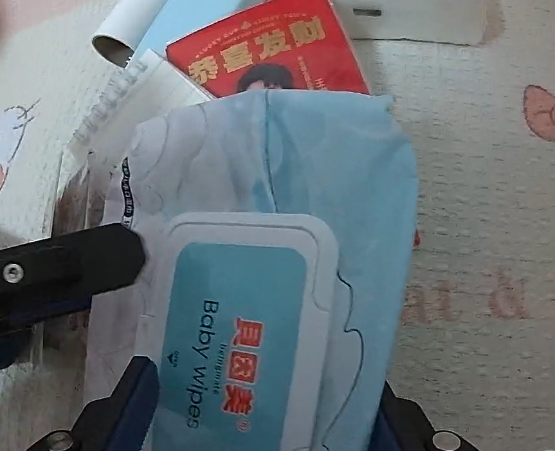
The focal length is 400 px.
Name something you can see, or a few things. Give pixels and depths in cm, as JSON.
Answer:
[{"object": "blue-and-white baby wipes pack", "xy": [247, 327], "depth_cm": 10.5}]

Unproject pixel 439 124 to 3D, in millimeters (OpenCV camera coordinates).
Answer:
(79, -50, 178)

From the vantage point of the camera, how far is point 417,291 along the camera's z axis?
151mm

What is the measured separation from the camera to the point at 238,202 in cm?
11.5

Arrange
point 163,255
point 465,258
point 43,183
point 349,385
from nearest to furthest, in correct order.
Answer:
point 349,385, point 163,255, point 465,258, point 43,183

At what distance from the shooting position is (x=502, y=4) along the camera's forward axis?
0.197m

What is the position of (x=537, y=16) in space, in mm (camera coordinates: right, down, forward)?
(169, -137, 187)

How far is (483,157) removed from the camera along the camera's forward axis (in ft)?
0.543

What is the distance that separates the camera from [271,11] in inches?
7.37

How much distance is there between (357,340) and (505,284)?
0.086 metres

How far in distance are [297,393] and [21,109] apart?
0.335 metres

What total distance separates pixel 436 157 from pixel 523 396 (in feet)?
0.362

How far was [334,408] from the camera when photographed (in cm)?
9.3

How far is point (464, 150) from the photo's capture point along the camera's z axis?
0.169m

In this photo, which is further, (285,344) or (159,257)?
(159,257)

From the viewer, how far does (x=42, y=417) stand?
16.8 cm

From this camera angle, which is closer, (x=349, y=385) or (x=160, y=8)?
(x=349, y=385)

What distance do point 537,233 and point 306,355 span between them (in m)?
0.121
